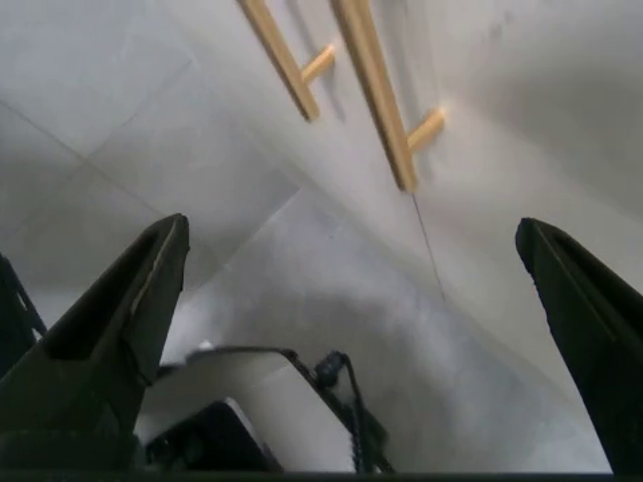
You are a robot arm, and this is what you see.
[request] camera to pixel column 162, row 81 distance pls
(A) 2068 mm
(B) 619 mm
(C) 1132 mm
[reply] B
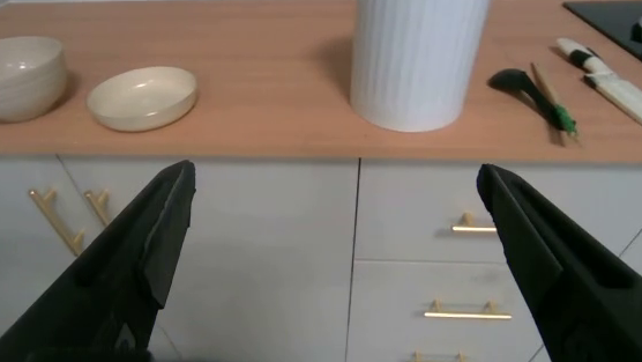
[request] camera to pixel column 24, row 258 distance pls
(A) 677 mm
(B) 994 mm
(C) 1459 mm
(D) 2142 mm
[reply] A
